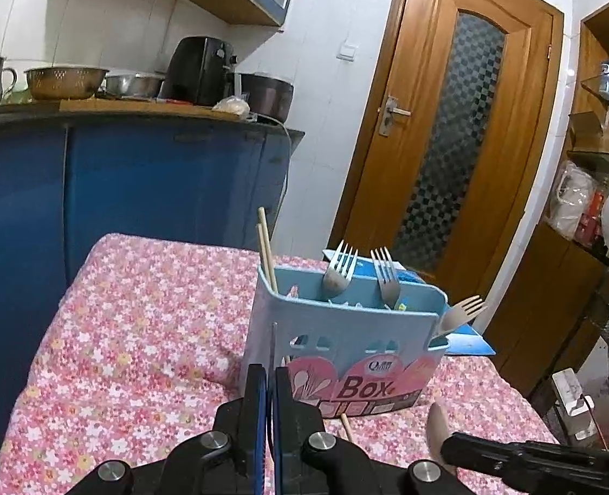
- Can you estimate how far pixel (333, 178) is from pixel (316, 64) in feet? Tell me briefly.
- Approximately 1.9 feet.
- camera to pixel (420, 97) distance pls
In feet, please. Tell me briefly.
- 4.2 feet from the camera.
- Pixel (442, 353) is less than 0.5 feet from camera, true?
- No.
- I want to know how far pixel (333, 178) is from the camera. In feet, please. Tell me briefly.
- The camera is 5.2 feet from pixel (333, 178).
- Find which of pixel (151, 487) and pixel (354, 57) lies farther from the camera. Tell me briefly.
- Pixel (354, 57), by depth.
